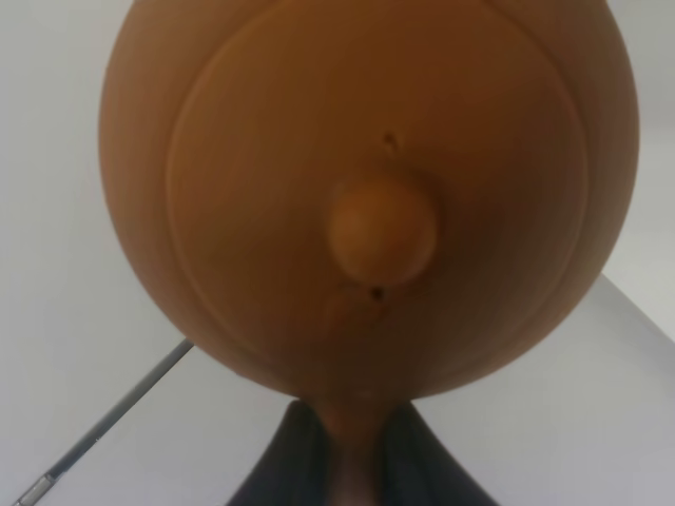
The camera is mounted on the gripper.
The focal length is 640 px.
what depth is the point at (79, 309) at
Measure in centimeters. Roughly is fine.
The point at (79, 309) sits about 21 cm away.

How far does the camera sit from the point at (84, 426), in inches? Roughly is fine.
It's about 9 in away.

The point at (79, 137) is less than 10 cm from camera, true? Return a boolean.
False

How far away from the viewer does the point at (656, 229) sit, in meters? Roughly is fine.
Depth: 0.24 m.

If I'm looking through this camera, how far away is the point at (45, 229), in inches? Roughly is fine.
Looks like 8 in.

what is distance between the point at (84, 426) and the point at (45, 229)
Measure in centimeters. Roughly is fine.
Somewhere around 7 cm.

